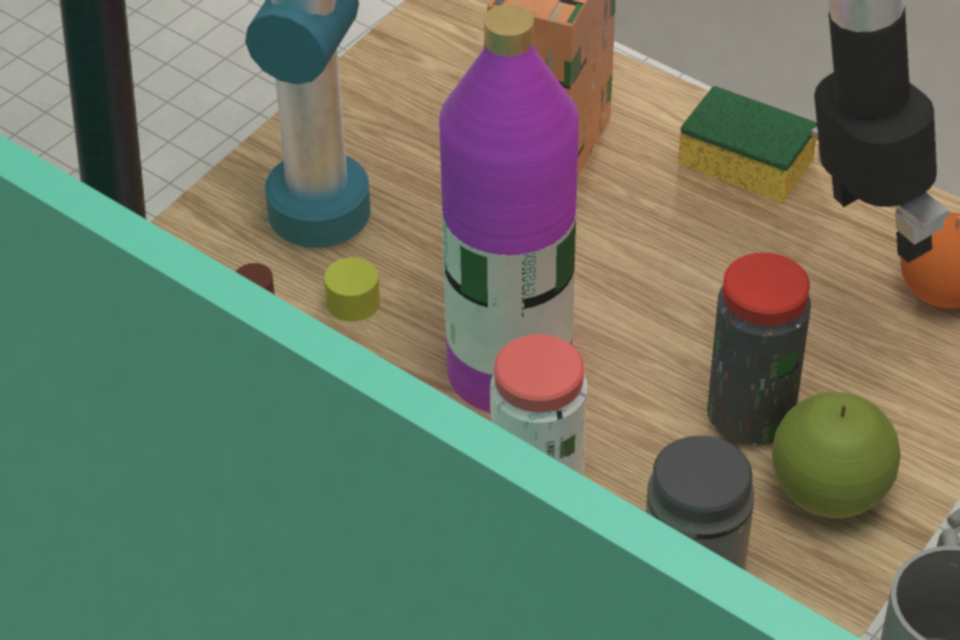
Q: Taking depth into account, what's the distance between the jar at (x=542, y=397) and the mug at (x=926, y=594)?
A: Roughly 0.9 feet
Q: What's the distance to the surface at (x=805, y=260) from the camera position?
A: Roughly 5.3 feet
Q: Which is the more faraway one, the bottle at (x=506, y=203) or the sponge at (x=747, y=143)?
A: The sponge
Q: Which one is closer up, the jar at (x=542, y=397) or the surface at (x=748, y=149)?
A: The jar at (x=542, y=397)
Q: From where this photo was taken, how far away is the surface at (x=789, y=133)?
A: Roughly 5.4 feet
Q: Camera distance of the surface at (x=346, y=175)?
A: Roughly 5.3 feet
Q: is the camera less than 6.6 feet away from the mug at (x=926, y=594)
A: Yes
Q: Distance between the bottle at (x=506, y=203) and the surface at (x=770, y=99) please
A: Roughly 4.9 feet
